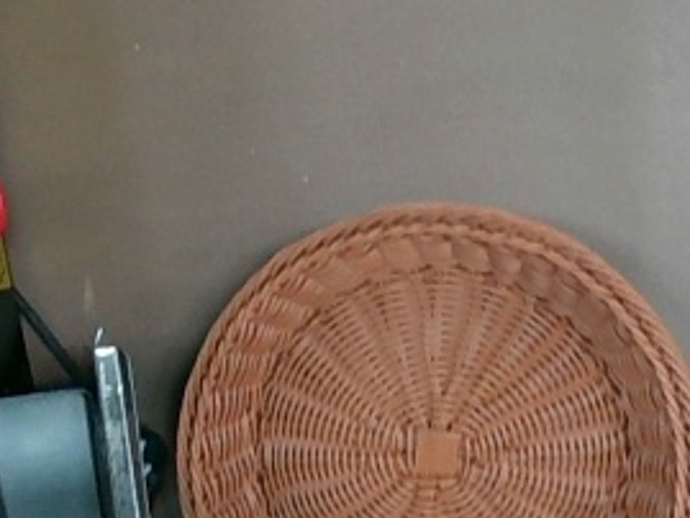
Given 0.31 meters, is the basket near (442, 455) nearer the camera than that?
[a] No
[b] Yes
[a]
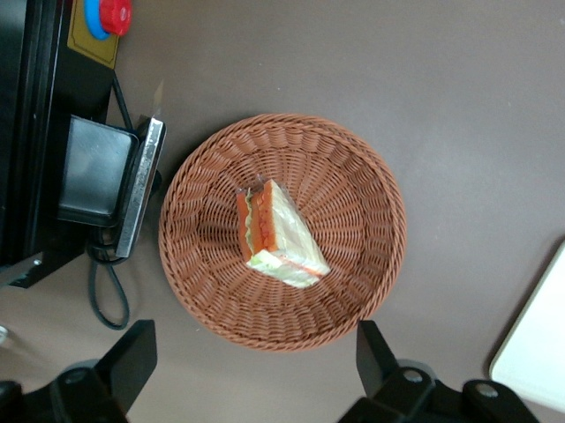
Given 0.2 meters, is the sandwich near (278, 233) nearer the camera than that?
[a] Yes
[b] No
[b]
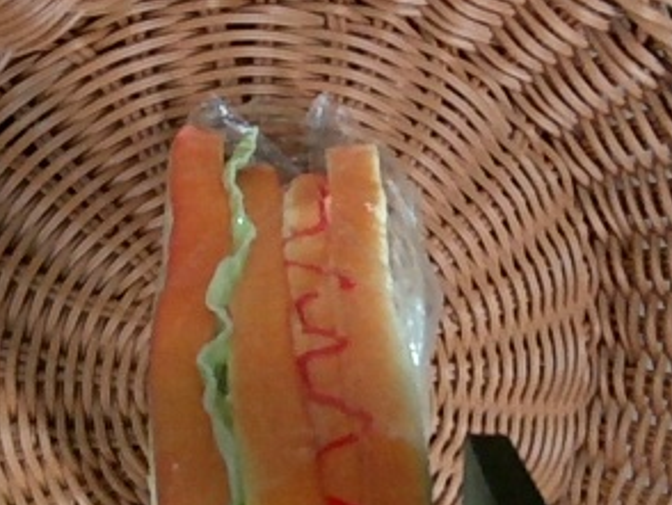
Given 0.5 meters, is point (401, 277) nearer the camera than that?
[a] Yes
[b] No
[a]
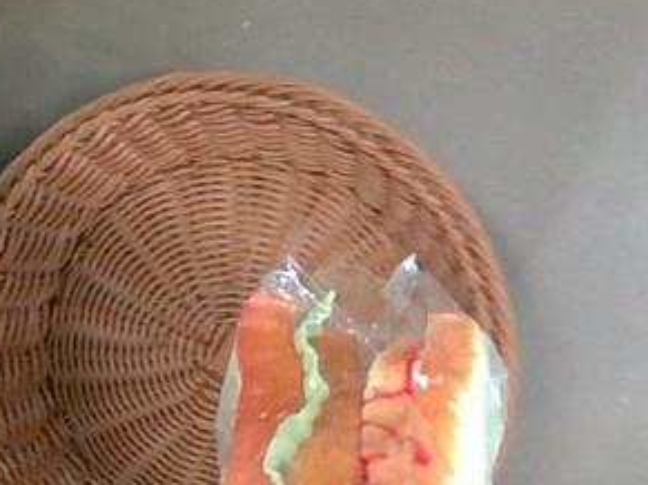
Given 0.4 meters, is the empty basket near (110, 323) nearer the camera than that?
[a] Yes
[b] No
[b]
